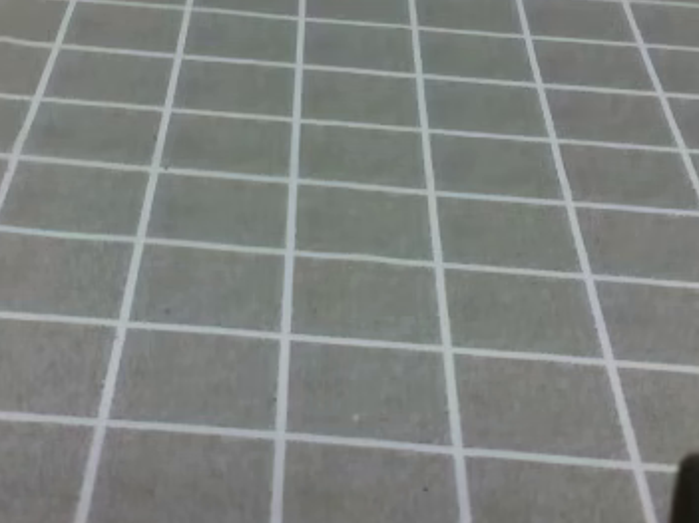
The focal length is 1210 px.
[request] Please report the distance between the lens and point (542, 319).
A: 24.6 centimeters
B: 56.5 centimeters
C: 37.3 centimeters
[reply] C
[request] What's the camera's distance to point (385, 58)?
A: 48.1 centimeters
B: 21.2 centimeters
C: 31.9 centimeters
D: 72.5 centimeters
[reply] A
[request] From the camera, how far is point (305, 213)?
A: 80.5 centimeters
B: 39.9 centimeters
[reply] B
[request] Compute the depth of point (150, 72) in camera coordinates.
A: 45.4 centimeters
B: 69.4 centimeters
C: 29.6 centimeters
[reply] A
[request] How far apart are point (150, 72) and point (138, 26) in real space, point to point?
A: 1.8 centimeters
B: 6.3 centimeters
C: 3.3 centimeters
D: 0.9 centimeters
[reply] C
